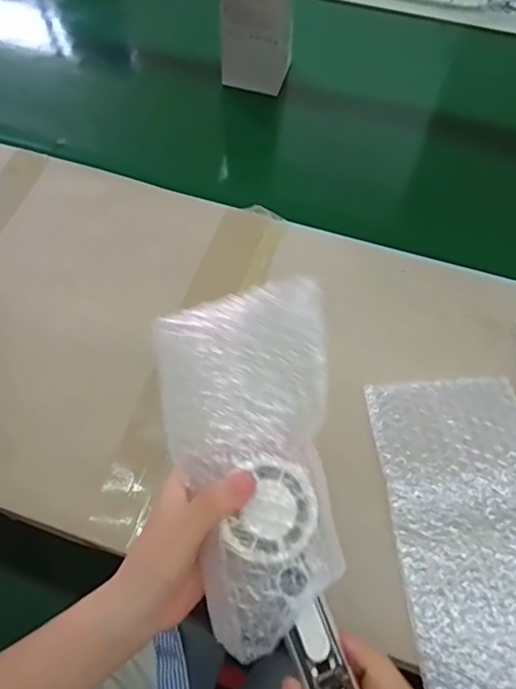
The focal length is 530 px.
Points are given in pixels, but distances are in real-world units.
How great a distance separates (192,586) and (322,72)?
2.252 feet

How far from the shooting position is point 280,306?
35.2cm

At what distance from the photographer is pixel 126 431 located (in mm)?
437

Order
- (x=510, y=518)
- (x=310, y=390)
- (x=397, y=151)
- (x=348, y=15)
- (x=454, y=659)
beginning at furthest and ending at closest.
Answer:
(x=397, y=151)
(x=348, y=15)
(x=510, y=518)
(x=454, y=659)
(x=310, y=390)

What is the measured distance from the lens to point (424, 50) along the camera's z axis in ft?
2.479

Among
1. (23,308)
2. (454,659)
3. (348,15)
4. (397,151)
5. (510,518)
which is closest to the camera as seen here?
(454,659)

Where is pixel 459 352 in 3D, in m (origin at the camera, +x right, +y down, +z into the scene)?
(0.182, 0.007, 0.491)

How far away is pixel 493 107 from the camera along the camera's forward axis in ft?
2.636

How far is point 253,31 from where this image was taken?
58.8cm

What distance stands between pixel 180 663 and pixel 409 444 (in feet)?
1.030

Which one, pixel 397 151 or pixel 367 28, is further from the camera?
pixel 397 151

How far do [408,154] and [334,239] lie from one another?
412mm

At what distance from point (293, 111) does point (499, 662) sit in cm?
68.5

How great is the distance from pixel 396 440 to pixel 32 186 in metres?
0.452

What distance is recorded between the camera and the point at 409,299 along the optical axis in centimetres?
50.4

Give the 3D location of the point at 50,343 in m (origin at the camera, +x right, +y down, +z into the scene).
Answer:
(-0.191, -0.002, 0.487)

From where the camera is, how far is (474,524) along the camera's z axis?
39.7 cm

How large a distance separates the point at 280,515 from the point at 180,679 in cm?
31.4

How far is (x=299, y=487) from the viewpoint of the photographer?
0.305m

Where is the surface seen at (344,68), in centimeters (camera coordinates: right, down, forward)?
(12.3, -39.6, 74.9)

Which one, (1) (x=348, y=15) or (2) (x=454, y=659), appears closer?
(2) (x=454, y=659)

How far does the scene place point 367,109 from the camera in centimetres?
79.5

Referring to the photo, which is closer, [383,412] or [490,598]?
[490,598]
